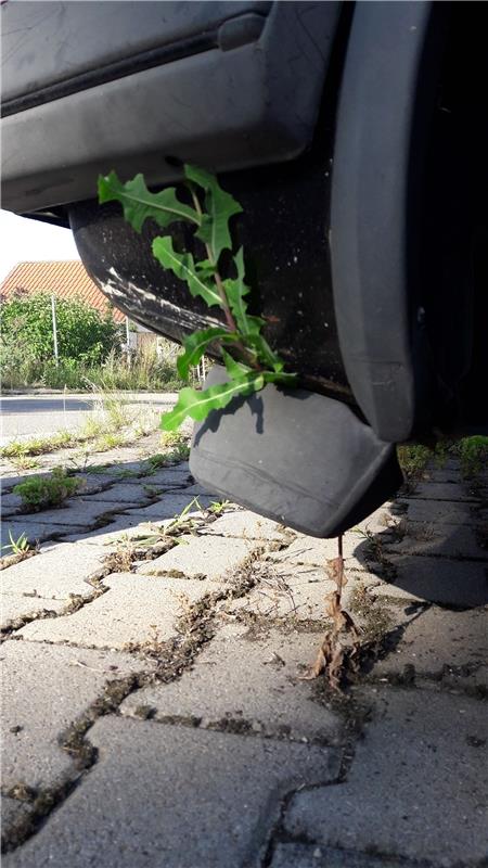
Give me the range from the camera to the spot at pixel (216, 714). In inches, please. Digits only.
41.4
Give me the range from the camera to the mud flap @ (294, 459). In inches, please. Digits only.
39.9
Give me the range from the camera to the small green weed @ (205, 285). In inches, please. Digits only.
38.5
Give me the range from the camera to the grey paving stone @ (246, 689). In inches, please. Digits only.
43.3
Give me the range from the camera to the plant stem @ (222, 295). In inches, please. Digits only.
38.5
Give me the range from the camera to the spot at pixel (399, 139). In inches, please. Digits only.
33.5
